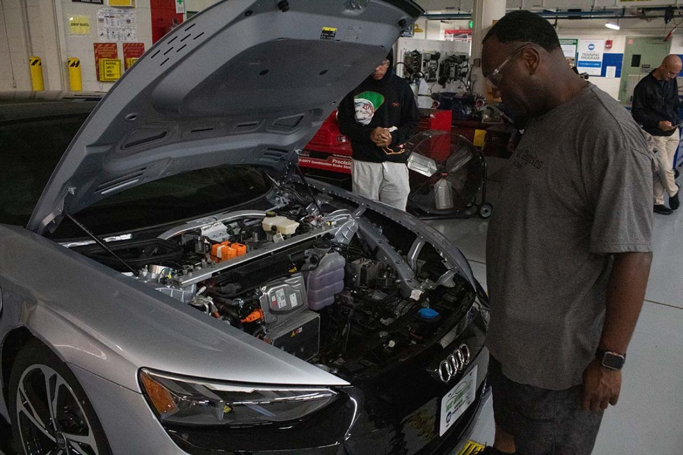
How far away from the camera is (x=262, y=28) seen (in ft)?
4.63

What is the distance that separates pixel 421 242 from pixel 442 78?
594 cm

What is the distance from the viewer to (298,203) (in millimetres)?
2482

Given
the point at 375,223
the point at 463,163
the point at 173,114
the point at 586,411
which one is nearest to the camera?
the point at 586,411

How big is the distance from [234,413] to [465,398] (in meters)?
0.76

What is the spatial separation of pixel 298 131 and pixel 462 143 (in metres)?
2.61

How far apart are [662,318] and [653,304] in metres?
0.21

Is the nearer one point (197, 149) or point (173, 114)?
point (173, 114)

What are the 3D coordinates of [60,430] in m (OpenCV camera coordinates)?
(-0.77, 0.56, 1.47)

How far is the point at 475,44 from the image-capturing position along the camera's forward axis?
23.8ft

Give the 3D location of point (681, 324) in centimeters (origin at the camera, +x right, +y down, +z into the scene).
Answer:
(195, 55, 307)

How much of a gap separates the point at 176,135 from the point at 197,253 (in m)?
0.42

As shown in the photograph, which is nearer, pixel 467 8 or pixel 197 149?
pixel 197 149

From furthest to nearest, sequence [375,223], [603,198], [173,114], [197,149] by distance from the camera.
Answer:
[375,223] > [197,149] > [173,114] > [603,198]

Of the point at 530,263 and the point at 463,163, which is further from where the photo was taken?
the point at 463,163

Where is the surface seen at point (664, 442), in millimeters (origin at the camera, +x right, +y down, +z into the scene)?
(1242, 827, 2057)

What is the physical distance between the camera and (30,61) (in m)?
5.87

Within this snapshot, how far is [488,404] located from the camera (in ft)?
7.40

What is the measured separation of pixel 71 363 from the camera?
4.33 ft

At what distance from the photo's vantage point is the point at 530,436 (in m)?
1.38

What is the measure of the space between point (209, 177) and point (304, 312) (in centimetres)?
80

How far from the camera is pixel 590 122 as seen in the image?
1.13 meters

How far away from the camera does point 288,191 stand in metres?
2.52
